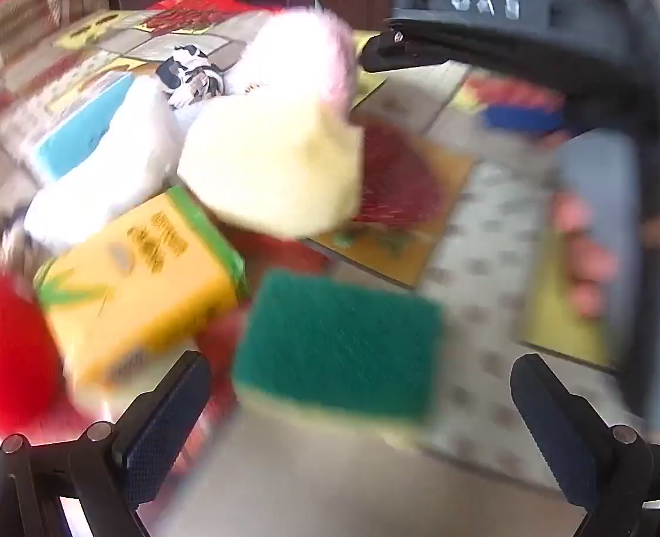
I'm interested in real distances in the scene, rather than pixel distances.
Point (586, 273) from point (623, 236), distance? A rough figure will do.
Roughly 0.02 m.
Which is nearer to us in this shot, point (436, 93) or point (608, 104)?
Point (608, 104), I think.
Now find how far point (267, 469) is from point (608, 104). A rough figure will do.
Roughly 0.16 m.
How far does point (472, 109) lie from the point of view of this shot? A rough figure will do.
Its depth is about 0.23 m.
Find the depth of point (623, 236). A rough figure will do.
0.09 m or so.
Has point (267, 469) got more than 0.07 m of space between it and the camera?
yes
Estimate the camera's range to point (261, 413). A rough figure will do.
Roughly 0.12 m from the viewpoint.
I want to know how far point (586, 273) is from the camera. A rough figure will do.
Somewhere near 0.11 m.
